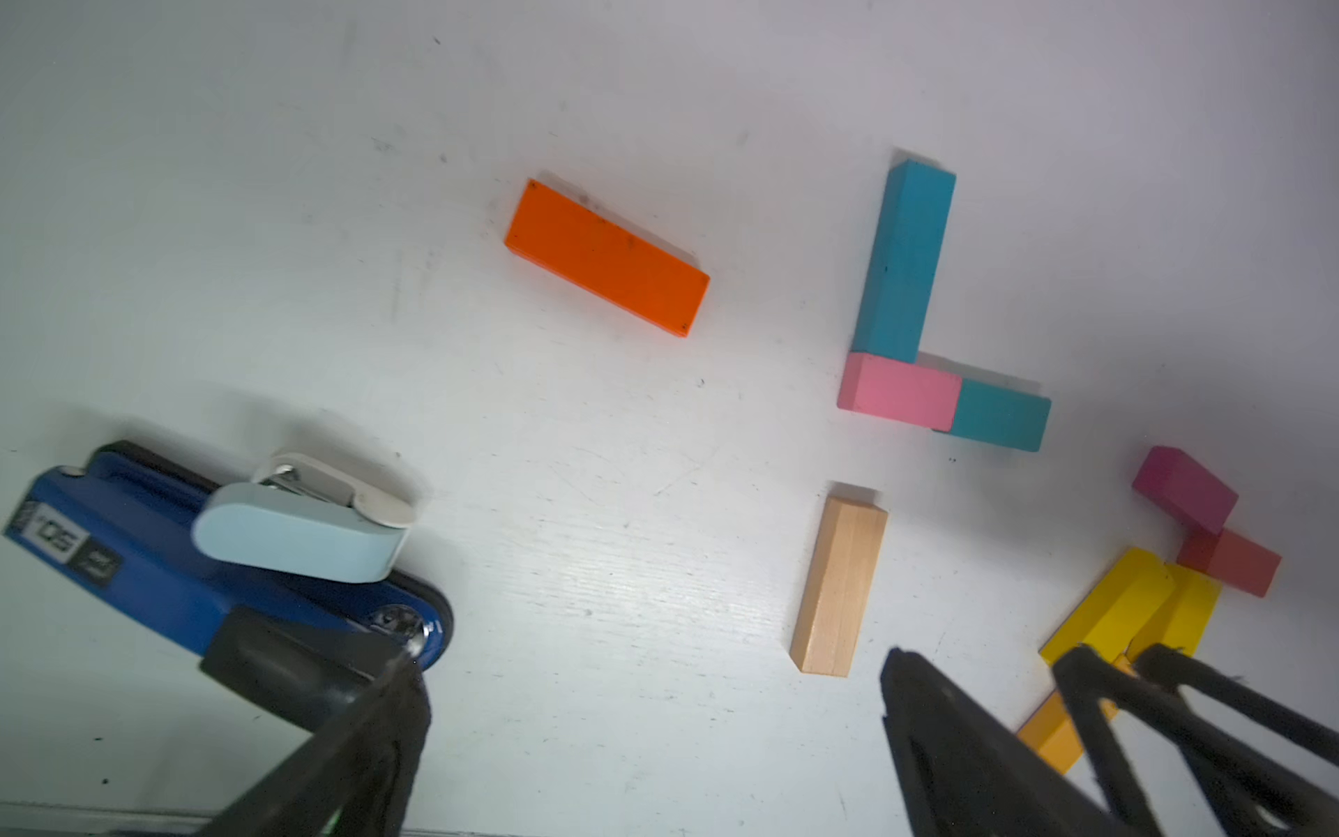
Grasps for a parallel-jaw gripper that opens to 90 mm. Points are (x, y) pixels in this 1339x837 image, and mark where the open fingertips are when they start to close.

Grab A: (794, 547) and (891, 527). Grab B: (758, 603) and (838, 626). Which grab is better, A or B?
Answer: A

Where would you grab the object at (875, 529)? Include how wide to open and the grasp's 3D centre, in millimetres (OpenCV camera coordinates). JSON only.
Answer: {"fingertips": [[789, 577], [875, 588]], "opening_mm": 54, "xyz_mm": [95, 89, 261]}

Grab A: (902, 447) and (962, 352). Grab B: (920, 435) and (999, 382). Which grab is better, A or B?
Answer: A

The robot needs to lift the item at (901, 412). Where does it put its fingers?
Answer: [[959, 460], [960, 355]]

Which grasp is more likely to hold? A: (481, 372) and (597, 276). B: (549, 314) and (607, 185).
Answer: B

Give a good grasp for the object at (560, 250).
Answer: [[587, 320], [632, 212]]

